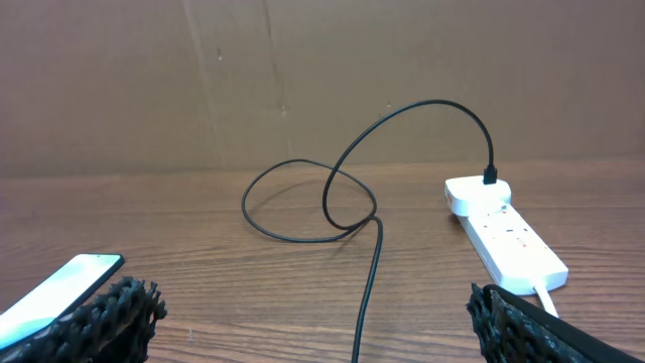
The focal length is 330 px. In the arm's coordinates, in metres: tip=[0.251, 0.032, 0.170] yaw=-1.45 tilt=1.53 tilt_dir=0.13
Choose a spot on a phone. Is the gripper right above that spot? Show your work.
Phone: at (63, 291)
Going straight down, the gripper lands: below the image
Error right in the image ~ -0.317 m
Error up in the image ~ 0.204 m
Image right, in the arm's axes = (cos(yaw), sin(yaw)) = (cos(-1.45), sin(-1.45)) = (0.121, -0.993)
Image up, in the arm's axes = (-sin(yaw), cos(yaw)) = (0.993, 0.121)
Move = error right * image right + error up * image up = -0.317 * (0.121, -0.993) + 0.204 * (0.993, 0.121) = (0.164, 0.339) m
Goal = tip + move = (0.251, 0.032) + (0.164, 0.339) = (0.415, 0.371) m
Length of the move = sqrt(0.164**2 + 0.339**2) = 0.377 m
Lined up (within 0.02 m)? 0.377 >= 0.02, so no
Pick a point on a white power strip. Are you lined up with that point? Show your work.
White power strip: at (527, 270)
Going straight down, the gripper lands: below the image
Error right in the image ~ 0.180 m
Error up in the image ~ 0.169 m
Image right, in the arm's axes = (cos(yaw), sin(yaw)) = (cos(-1.45), sin(-1.45)) = (0.121, -0.993)
Image up, in the arm's axes = (-sin(yaw), cos(yaw)) = (0.993, 0.121)
Move = error right * image right + error up * image up = 0.180 * (0.121, -0.993) + 0.169 * (0.993, 0.121) = (0.190, -0.158) m
Goal = tip + move = (0.251, 0.032) + (0.190, -0.158) = (0.441, -0.126) m
Length of the move = sqrt(0.190**2 + (-0.158)**2) = 0.247 m
Lined up (within 0.02 m)? 0.247 >= 0.02, so no
